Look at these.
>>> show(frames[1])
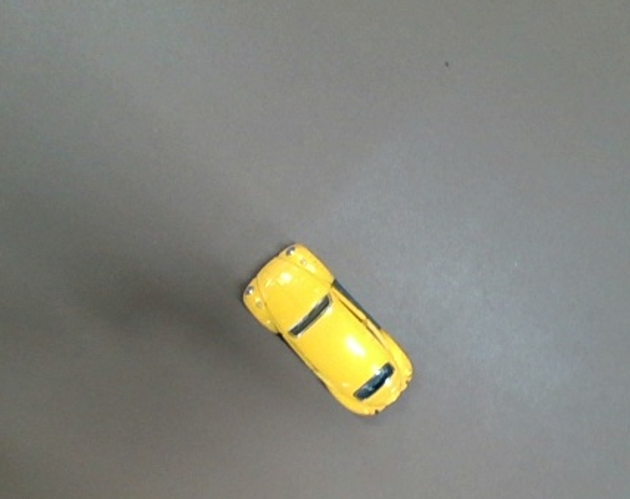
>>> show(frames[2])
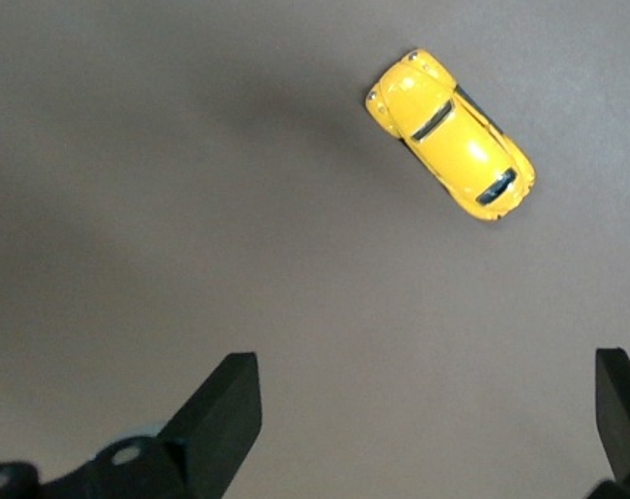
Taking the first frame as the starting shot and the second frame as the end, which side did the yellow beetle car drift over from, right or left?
left
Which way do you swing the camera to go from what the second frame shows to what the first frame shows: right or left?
right
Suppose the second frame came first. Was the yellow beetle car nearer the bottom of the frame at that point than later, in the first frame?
no
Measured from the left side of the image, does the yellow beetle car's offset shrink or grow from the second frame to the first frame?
shrink
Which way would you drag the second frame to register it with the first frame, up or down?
down
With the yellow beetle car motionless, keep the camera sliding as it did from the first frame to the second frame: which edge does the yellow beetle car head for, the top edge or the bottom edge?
the top edge
